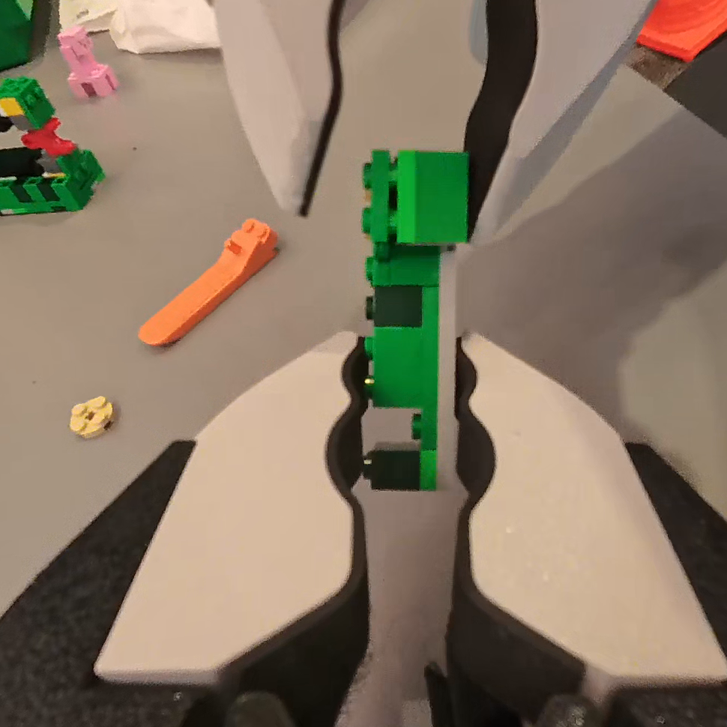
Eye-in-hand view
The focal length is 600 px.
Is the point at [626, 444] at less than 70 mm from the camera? nope
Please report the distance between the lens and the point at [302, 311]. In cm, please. I'd estimate 24.8 cm.
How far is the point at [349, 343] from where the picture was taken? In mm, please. Depth: 120 mm.
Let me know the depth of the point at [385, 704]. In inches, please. Looks like 5.8 in.
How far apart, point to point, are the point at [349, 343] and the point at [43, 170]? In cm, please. Approximately 28.1 cm.
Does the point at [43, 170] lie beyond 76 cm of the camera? nope
